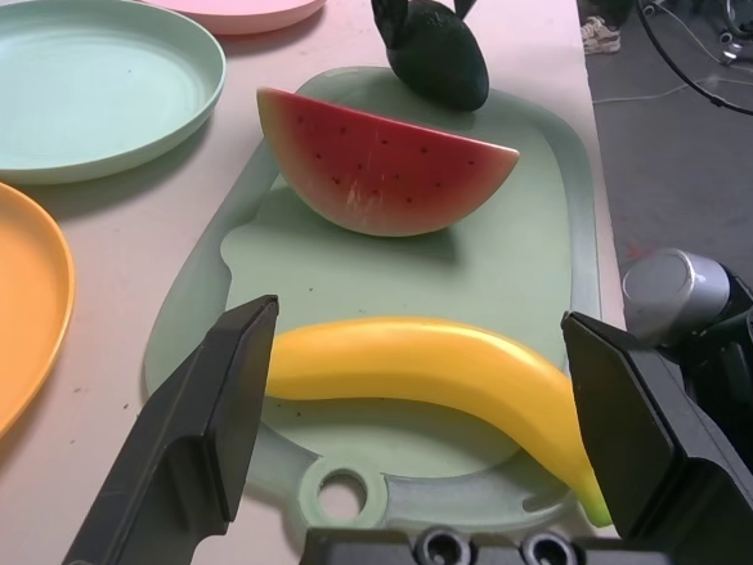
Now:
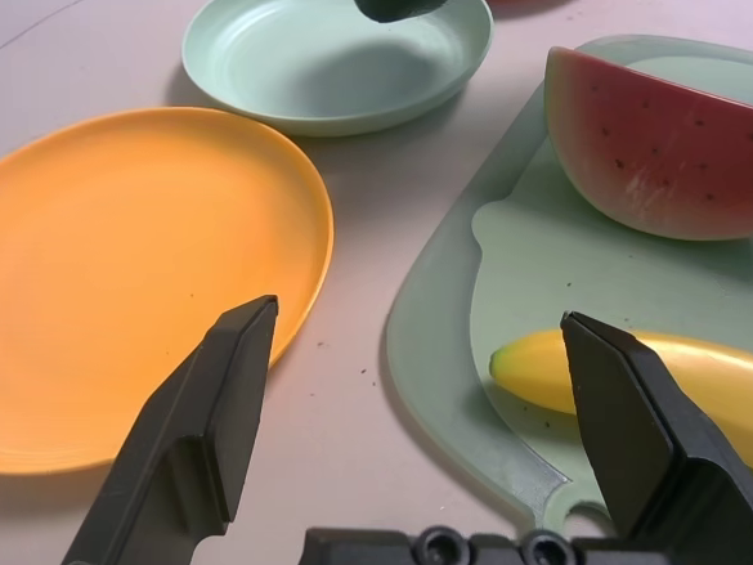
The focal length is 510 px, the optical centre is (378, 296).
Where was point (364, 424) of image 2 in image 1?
hidden
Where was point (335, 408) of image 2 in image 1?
[96, 451]
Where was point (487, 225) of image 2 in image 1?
[235, 248]
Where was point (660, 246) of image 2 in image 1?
[386, 245]
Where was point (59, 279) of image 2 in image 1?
out of view
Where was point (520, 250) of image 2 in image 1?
[268, 266]
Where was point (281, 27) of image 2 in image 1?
out of view
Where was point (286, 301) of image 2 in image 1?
[29, 355]
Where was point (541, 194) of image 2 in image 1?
[284, 214]
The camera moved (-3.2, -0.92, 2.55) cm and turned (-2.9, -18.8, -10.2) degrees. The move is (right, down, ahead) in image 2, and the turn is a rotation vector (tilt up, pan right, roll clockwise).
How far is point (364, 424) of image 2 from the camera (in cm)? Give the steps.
Same point in image 1: hidden, so can't triangulate
Depth by eye ≈ 20.0 cm
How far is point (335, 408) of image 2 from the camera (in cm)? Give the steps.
Same point in image 1: (96, 451)
Lens distortion: small
With the camera's turn undone = (96, 451) rotated by (2.9, 18.8, 10.2) degrees = (271, 375)
Parallax in x = 271 - 335 = -64 px
Pixels from centre = 271 - 378 = -107 px
Depth = (focal length × move right - pixels from centre × move ahead) / parallax = (510 × (-3.2) - (-107) × 2.55) / (-64) = (-1632 - (-272.85)) / (-64) = -1359.15 / (-64) = 21.2 cm
